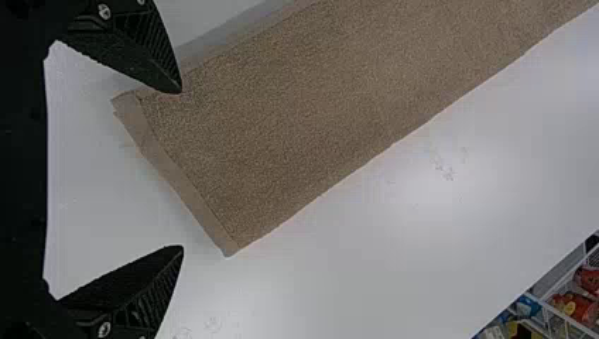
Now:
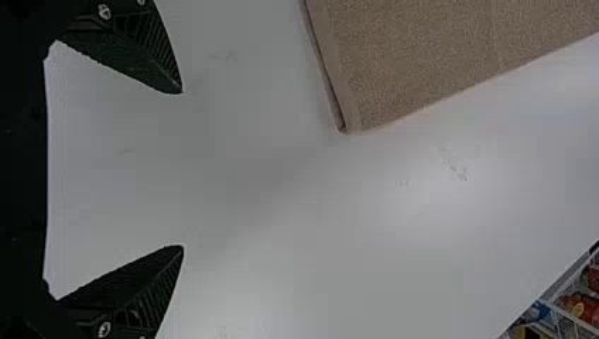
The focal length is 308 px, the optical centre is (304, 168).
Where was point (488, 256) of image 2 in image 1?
[473, 254]
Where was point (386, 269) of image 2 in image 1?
[372, 263]
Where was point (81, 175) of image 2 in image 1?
[80, 169]
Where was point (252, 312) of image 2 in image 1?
[241, 301]
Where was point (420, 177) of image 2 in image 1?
[407, 176]
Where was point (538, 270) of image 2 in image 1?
[523, 269]
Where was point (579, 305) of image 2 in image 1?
[571, 304]
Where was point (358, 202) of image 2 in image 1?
[345, 200]
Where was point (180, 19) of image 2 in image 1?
[175, 21]
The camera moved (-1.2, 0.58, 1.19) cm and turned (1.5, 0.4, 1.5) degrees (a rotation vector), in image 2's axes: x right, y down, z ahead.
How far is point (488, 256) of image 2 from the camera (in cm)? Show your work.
Match in image 1: (473, 254)
Lens distortion: small
With the camera's turn undone = (473, 254) rotated by (-1.5, -0.4, -1.5) degrees = (474, 258)
Parallax in x = 474 - 488 = -14 px
Pixels from centre = 474 - 304 = 170 px
Depth = (focal length * move right - pixels from centre * move ahead) / parallax = (308 * (-1.2) - 170 * 1.19) / (-14) = (-369.6 - 202.3) / (-14) = -571.9 / (-14) = 40.9 cm
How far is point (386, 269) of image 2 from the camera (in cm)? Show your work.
Match in image 1: (372, 263)
Lens distortion: small
With the camera's turn undone = (372, 263) rotated by (-1.5, -0.4, -1.5) degrees = (373, 270)
Parallax in x = 373 - 386 = -13 px
Pixels from centre = 373 - 304 = 69 px
Depth = (focal length * move right - pixels from centre * move ahead) / parallax = (308 * (-1.2) - 69 * 1.19) / (-13) = (-369.6 - 82.11) / (-13) = -451.71 / (-13) = 34.7 cm
